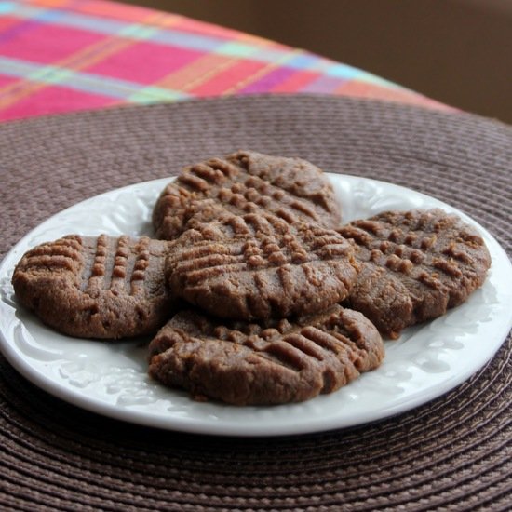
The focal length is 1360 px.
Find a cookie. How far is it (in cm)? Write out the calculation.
Pixel: (264, 357)
Opposite edges: (149, 364), (384, 351)
Apparent size = √((384 - 149)² + (364 - 351)²) = 235 px
Physical size ≈ 7.0 cm
Distance = focal length × physical size / apparent size = 1360 × 7.0 / 235 = 40.5 cm
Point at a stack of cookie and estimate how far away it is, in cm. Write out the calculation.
Pixel: (255, 281)
Opposite edges: (17, 292), (486, 270)
Apparent size = √((486 - 17)² + (292 - 270)²) = 470 px
Physical size ≈ 15.1 cm
Distance = focal length × physical size / apparent size = 1360 × 15.1 / 470 = 43.7 cm
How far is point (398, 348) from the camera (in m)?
0.43
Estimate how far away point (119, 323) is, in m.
0.43
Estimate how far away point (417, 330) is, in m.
0.44
